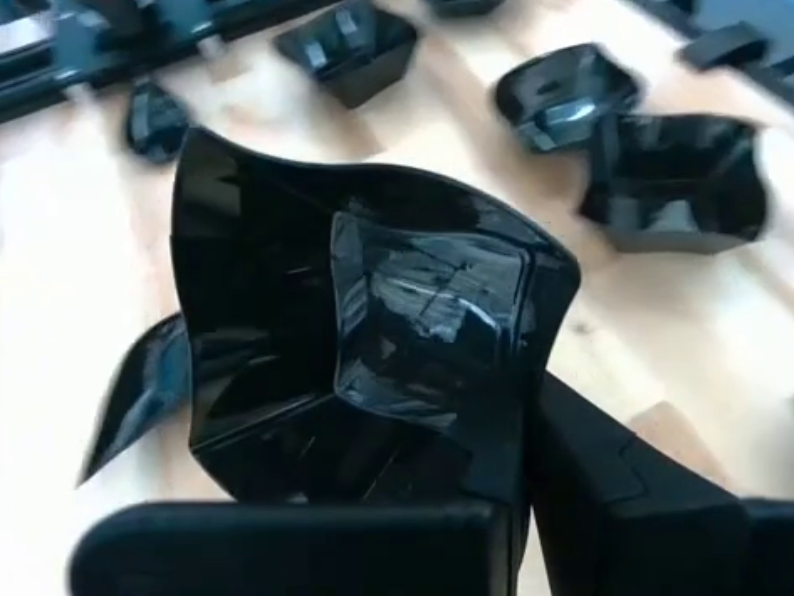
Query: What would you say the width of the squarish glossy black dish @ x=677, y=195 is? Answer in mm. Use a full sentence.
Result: For the squarish glossy black dish @ x=677, y=195, the width is 83 millimeters.
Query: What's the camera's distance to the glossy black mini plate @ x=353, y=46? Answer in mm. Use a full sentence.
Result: From where the picture was taken, the glossy black mini plate @ x=353, y=46 is about 386 millimeters away.
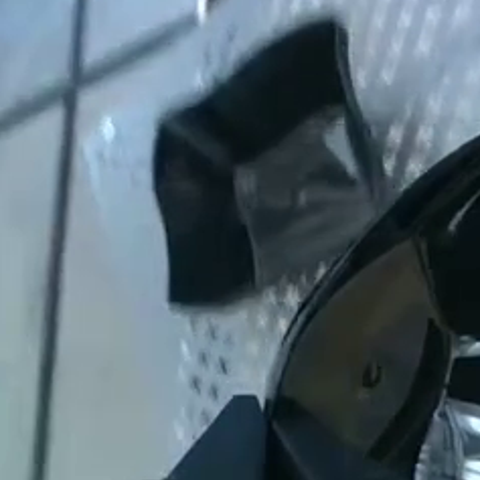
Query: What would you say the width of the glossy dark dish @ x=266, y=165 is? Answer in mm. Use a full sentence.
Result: For the glossy dark dish @ x=266, y=165, the width is 84 millimeters.
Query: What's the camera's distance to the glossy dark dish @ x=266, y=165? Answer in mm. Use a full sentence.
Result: From where the picture was taken, the glossy dark dish @ x=266, y=165 is about 263 millimeters away.
